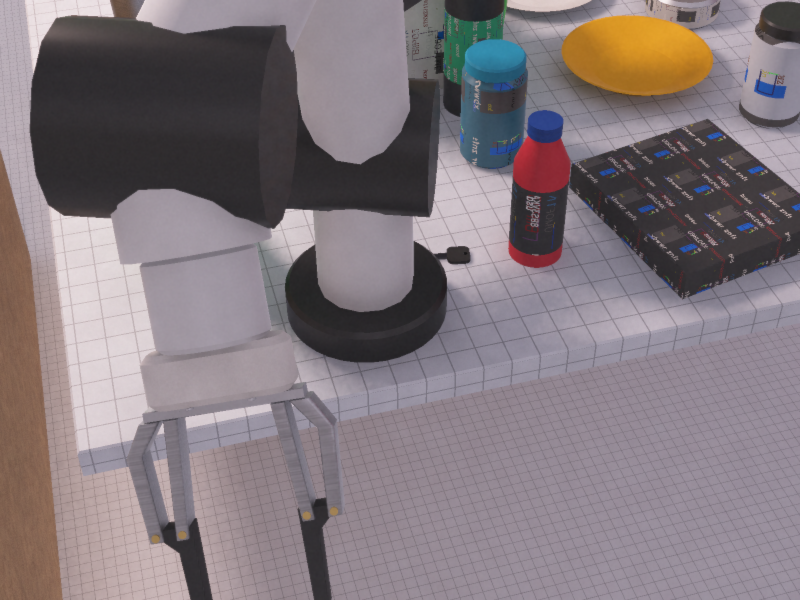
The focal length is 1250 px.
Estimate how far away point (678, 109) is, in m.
1.322
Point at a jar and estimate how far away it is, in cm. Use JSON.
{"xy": [773, 68], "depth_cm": 124.2}
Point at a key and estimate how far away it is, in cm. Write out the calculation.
Pixel: (455, 255)
Edge pixels: (434, 255), (469, 255)
Apparent size = 469 - 434 = 35 px
True size: about 3.2 cm
Depth = focal length * true size / apparent size = 1250 * 3.2 / 35 = 114.3 cm
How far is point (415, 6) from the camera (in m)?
1.277
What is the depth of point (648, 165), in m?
1.199
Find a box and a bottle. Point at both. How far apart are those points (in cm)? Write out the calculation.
Box: pixel (692, 206), depth: about 115.2 cm
Bottle: pixel (539, 193), depth: about 107.9 cm
Offset in the image plane: about 15.0 cm
Depth offset = 115.2 - 107.9 = 7.3 cm
Distance = sqrt(offset in the image plane^2 + depth offset^2) = sqrt(15.0^2 + 7.3^2) = 16.7 cm
